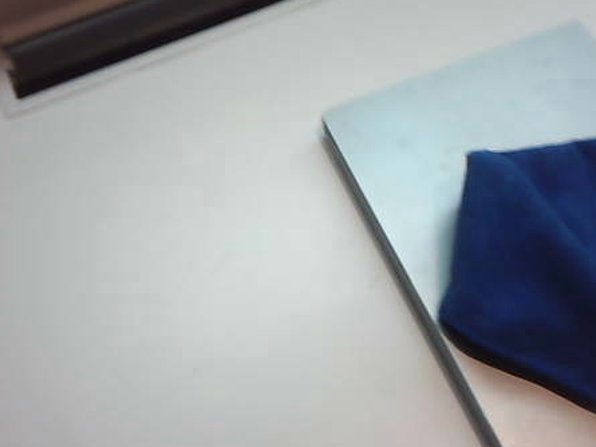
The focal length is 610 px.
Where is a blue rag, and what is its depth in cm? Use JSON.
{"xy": [581, 292], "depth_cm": 33.9}
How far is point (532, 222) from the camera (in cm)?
35.1
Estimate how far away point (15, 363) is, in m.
0.406
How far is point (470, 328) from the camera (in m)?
0.356
